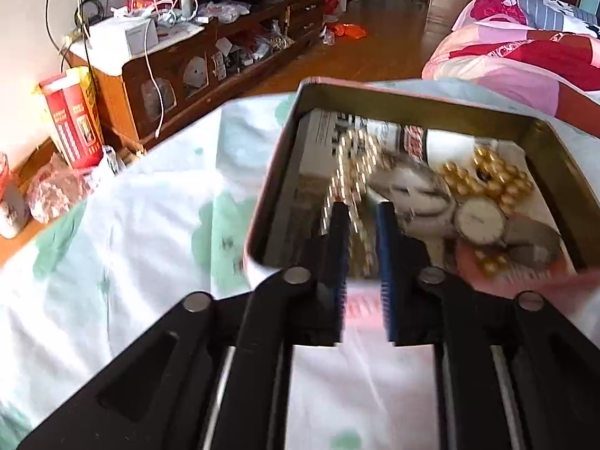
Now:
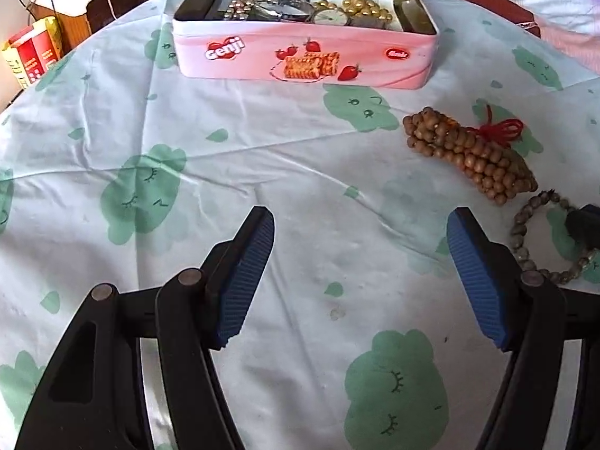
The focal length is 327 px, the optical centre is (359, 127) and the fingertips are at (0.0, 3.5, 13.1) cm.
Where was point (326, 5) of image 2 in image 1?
[459, 177]
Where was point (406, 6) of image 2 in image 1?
[544, 164]
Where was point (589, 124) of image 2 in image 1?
out of view
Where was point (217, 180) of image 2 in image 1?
out of view
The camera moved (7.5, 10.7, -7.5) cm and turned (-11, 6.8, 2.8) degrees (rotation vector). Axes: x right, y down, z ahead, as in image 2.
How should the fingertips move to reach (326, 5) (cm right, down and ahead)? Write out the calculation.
In image 1: (459, 177)
Lens distortion: too large to triangulate
Estimated depth ≈ 31.1 cm
Right of the camera ≈ -3.3 cm
Down from the camera ≈ -12.3 cm
From the fingertips = (right, down, depth) - fingertips = (-3.3, -12.3, 31.1) - (0.0, 3.5, 13.1) = (-3.3, -15.8, 18.0) cm
Between the fingers? no
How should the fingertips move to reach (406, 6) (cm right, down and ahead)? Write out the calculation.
In image 1: (544, 164)
Lens distortion: too large to triangulate
Estimated depth ≈ 31.3 cm
Right of the camera ≈ 4.8 cm
Down from the camera ≈ -12.4 cm
From the fingertips = (right, down, depth) - fingertips = (4.8, -12.4, 31.3) - (0.0, 3.5, 13.1) = (4.8, -15.9, 18.2) cm
Between the fingers? no
